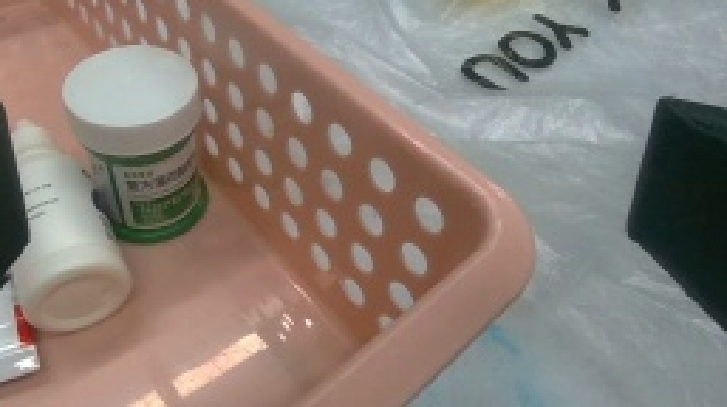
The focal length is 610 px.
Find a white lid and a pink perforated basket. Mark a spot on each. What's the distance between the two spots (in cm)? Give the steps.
White lid: pixel (131, 100), depth ~ 18.1 cm
Pink perforated basket: pixel (352, 261), depth ~ 17.0 cm
Offset across the image ~ 7.9 cm
Depth offset = 18.1 - 17.0 = 1.1 cm
Straight-line distance = sqrt(offset across the image**2 + depth offset**2) = sqrt(7.9**2 + 1.1**2) = 8.0 cm
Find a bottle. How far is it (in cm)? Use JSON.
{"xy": [69, 269], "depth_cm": 16.9}
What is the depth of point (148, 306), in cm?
19.3
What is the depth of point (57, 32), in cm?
29.6
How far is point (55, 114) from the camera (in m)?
0.256
